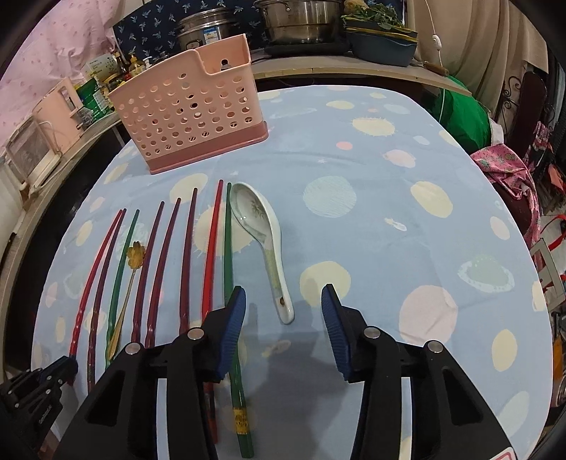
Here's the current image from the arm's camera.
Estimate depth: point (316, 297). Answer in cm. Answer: It's 14.3 centimetres away.
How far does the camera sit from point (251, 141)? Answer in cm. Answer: Looks like 26.4 centimetres.
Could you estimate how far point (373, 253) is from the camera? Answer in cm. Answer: Close to 15.4 centimetres.
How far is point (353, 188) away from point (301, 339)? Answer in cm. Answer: Roughly 13.8 centimetres in a straight line.
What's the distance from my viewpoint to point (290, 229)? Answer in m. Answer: Around 0.177 metres.
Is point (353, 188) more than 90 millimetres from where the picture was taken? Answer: Yes
